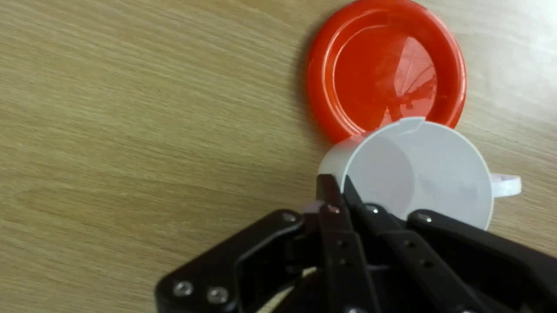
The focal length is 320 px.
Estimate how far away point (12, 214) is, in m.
0.216
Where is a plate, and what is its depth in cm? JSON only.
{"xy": [365, 83], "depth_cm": 25.5}
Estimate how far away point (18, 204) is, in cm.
21.6
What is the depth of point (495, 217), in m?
0.275
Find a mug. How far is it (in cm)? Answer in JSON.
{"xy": [452, 169], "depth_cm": 18.9}
